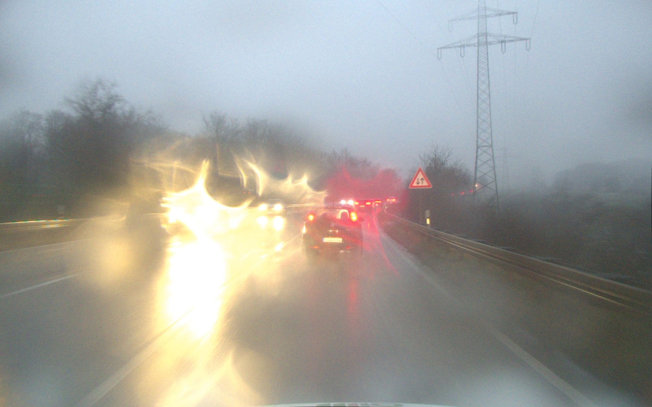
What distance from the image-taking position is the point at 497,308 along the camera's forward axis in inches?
319

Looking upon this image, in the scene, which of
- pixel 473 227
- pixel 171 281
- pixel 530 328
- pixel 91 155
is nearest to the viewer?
pixel 530 328

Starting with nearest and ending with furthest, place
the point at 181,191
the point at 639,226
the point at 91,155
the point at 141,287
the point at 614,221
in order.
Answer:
the point at 141,287 < the point at 639,226 < the point at 614,221 < the point at 181,191 < the point at 91,155

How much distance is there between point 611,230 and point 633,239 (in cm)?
88

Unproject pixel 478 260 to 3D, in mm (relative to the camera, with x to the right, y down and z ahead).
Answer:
(3460, 1356, 12913)

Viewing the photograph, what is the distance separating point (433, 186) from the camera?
20.0m

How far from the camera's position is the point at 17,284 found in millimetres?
9872

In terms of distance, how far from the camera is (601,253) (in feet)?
43.2

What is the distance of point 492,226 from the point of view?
68.0 feet

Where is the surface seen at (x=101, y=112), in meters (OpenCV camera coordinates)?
(-15.28, -5.57, 36.42)

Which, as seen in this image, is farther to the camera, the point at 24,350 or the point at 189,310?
the point at 189,310

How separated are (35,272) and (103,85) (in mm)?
26992

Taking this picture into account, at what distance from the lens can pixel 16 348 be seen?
5402mm

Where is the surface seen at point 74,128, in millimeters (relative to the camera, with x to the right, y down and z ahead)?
(-17763, -4775, 37928)

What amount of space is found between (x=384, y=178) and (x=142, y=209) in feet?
49.8

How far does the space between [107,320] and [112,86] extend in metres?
32.2

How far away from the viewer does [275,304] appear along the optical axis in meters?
7.92

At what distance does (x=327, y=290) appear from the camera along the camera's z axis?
1364cm

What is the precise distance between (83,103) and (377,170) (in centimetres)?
2479

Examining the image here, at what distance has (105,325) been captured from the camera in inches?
258

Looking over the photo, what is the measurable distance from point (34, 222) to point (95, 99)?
20.2 metres

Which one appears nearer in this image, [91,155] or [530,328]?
[530,328]

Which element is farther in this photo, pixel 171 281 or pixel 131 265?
pixel 131 265
